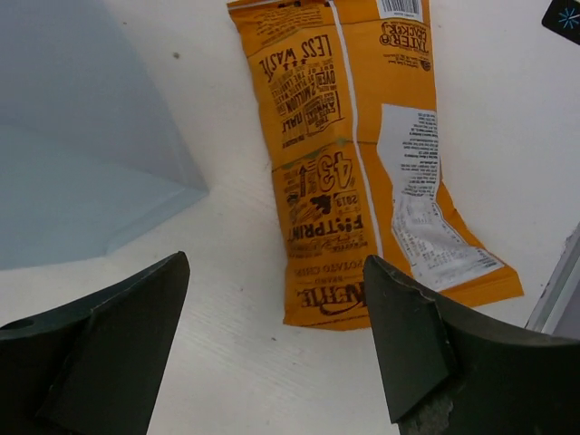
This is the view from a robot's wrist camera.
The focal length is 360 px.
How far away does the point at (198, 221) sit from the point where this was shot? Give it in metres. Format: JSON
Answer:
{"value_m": 0.314}
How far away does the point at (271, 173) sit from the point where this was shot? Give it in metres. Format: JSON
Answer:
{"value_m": 0.301}
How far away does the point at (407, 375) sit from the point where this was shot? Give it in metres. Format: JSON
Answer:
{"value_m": 0.096}
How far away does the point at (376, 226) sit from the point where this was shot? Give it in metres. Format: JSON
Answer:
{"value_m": 0.250}
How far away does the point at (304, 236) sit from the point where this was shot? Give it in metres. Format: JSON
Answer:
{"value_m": 0.260}
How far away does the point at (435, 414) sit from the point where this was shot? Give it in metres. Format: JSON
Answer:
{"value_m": 0.079}
